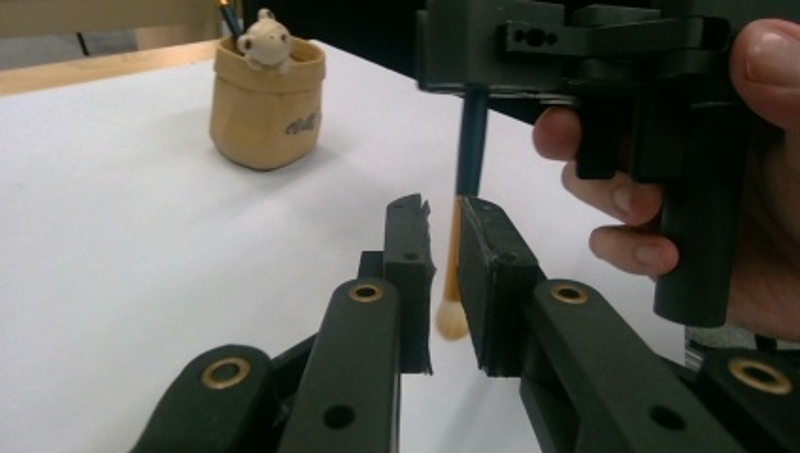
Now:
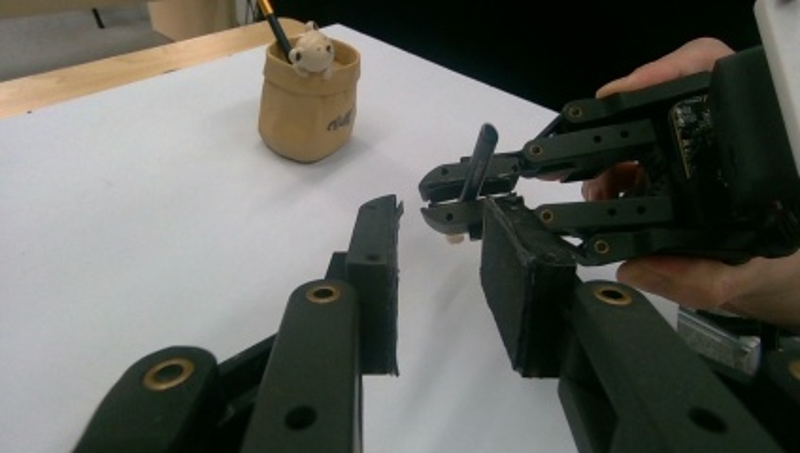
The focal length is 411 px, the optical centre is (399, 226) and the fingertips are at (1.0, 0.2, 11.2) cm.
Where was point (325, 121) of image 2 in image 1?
[283, 123]
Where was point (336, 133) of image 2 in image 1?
[297, 137]
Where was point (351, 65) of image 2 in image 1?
[314, 62]
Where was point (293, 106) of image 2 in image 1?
[246, 105]
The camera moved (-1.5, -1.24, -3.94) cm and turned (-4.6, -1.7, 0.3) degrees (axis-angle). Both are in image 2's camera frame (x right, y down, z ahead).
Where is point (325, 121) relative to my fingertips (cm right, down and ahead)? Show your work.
In image 1: (283, 123)
Lens distortion: small
Corrected for the turn = (283, 123) rotated by (4.6, 1.7, -0.3) degrees = (293, 89)
Shift in x = 293 − 325 = -32 px
Pixels from centre = 293 − 399 = -106 px
Depth = (focal length × move right − pixels from centre × move ahead) ÷ shift = (411 × (-1.5) − (-106) × (-3.94)) ÷ (-32) = (-616.5 − 417.64) ÷ (-32) = -1034.14 ÷ (-32) = 32.3 cm
Right of the camera = (x − centre x) × depth ÷ focal length = (325 − 399) × 32.3 ÷ 411 = -5.8 cm
Down from the camera = (y − centre y) × depth ÷ focal length = (121 − 226) × 32.3 ÷ 411 = -8.3 cm
From the fingertips = (right, down, depth) − fingertips = (-5.8, -8.3, 32.3) − (1.0, 0.2, 11.2) = (-6.8, -8.5, 21.1) cm
Between the fingers? no
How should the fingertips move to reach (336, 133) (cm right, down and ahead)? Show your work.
In image 1: (297, 137)
Lens distortion: small
Corrected for the turn = (297, 137) rotated by (4.6, 1.7, -0.3) degrees = (307, 103)
Shift in y = 103 − 133 = -30 px
Pixels from centre = 103 − 226 = -123 px
Depth = (focal length × move down − pixels from centre × move ahead) ÷ shift = (411 × (-1.24) − (-123) × (-3.94)) ÷ (-30) = (-509.64 − 484.62) ÷ (-30) = -994.26 ÷ (-30) = 33.1 cm
Right of the camera = (x − centre x) × depth ÷ focal length = (336 − 399) × 33.1 ÷ 411 = -5.1 cm
Down from the camera = (y − centre y) × depth ÷ focal length = (133 − 226) × 33.1 ÷ 411 = -7.5 cm
From the fingertips = (right, down, depth) − fingertips = (-5.1, -7.5, 33.1) − (1.0, 0.2, 11.2) = (-6.1, -7.7, 21.9) cm
Between the fingers? no
